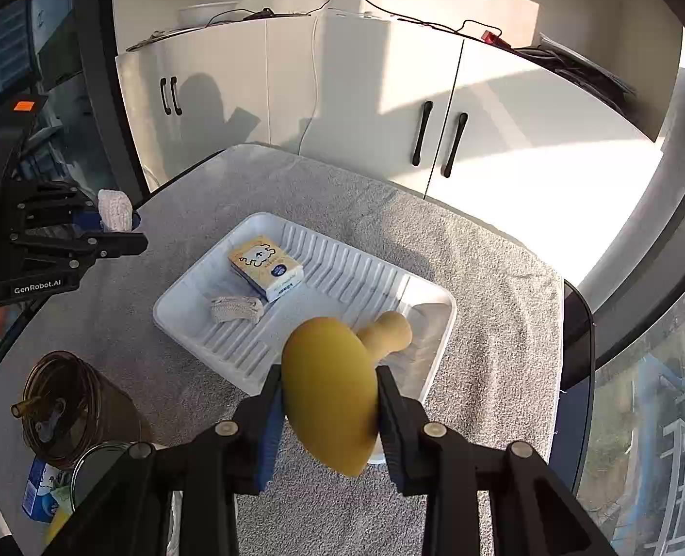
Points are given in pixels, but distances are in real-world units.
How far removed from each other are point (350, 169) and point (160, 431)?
0.572m

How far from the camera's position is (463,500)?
47mm

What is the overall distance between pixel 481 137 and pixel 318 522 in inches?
22.22

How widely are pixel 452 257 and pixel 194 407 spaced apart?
36.1 cm

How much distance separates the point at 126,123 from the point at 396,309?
125.4 centimetres

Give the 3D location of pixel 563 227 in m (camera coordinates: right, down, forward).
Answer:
(0.411, -0.102, 0.435)

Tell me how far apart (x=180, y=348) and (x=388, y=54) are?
53.6 cm

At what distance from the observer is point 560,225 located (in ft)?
1.434

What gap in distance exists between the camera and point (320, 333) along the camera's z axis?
0.115 meters

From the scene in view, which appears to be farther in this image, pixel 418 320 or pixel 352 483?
pixel 418 320

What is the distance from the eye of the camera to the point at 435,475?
5.9cm

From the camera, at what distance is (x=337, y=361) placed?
0.341ft

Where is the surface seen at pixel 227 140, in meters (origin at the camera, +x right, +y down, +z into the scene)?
(-0.305, -0.380, 0.703)

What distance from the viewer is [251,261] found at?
0.319 meters

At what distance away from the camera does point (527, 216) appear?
469 millimetres

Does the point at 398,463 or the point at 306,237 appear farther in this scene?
the point at 306,237

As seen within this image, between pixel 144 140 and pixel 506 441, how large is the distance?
4.364 feet

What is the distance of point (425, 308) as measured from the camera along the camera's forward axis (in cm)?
32.4

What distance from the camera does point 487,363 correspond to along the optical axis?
28.4 cm

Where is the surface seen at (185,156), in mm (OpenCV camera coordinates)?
(-517, -415, 834)

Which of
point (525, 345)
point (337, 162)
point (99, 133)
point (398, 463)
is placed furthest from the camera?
point (99, 133)

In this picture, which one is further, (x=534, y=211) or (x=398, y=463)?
(x=534, y=211)

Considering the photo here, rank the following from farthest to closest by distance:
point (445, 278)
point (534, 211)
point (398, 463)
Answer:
point (534, 211), point (445, 278), point (398, 463)
